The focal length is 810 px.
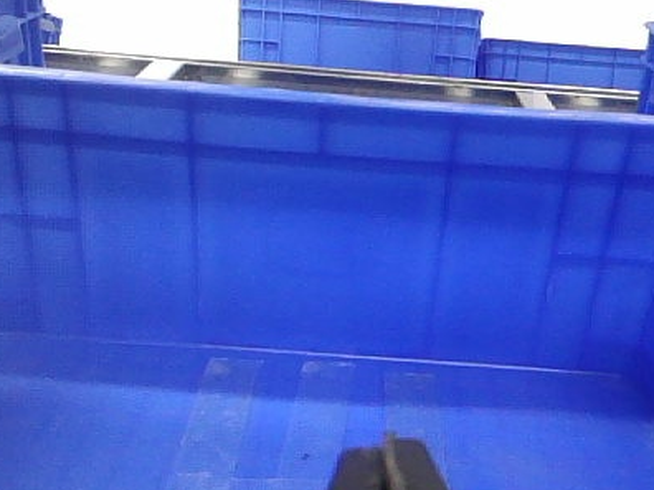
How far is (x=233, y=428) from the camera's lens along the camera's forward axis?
41.7cm

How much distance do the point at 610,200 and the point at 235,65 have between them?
699 mm

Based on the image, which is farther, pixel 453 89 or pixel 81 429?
pixel 453 89

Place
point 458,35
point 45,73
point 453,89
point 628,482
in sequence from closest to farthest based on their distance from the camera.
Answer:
1. point 628,482
2. point 45,73
3. point 453,89
4. point 458,35

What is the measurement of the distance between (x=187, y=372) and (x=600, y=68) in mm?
1299

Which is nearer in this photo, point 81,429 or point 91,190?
point 81,429

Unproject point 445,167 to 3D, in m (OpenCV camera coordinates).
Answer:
(0.062, -0.041, 0.424)

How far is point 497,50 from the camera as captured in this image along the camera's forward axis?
154.6cm

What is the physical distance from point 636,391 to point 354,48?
37.68 inches

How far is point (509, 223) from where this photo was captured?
43.4 cm

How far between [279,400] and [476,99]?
0.673 m

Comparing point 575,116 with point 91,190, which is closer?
point 575,116

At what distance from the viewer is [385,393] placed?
0.447m

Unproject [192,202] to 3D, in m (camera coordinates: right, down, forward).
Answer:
(-0.072, -0.023, 0.443)

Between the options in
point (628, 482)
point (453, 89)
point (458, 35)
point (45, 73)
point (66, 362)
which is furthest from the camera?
point (458, 35)

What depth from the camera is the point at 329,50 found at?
1318 mm

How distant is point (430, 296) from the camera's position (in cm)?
45.6

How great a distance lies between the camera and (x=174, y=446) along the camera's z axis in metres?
0.403

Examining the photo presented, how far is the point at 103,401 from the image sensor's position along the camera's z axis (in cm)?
43.3

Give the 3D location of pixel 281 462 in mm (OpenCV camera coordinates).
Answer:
(-22, 107, 395)

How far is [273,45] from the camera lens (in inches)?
52.09

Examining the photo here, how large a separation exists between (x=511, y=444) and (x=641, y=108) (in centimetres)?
37.3

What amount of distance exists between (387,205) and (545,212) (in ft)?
0.280
